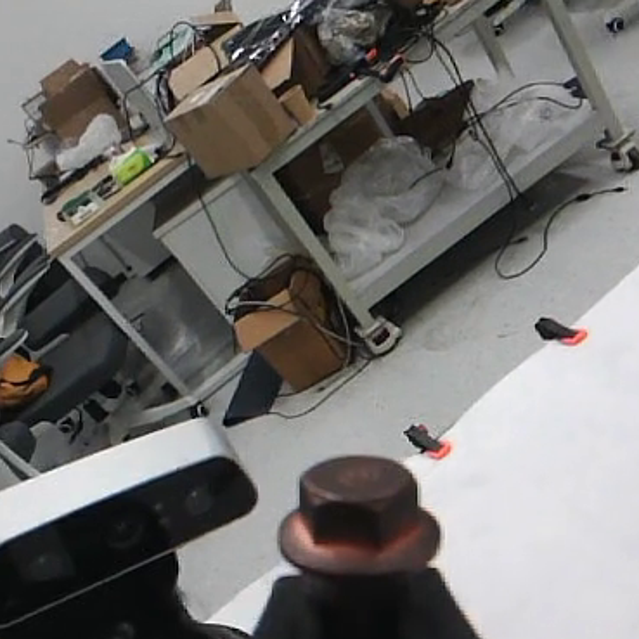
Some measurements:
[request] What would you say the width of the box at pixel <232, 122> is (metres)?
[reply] Somewhere near 0.263 m.
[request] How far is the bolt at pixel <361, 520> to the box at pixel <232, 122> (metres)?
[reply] They're about 2.043 m apart.
